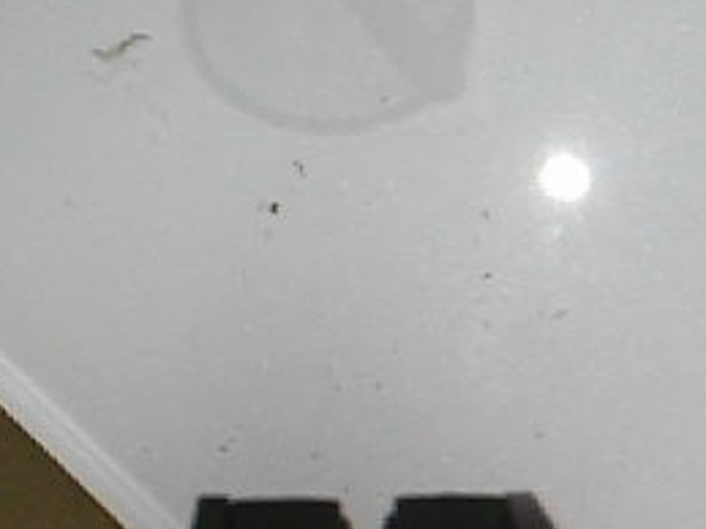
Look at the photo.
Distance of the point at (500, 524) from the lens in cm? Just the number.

11.1

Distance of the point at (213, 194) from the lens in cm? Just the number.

39.1

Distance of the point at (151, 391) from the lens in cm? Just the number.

36.1

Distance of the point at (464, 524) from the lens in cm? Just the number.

11.1

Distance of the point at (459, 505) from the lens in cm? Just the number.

11.3

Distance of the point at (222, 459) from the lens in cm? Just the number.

35.3

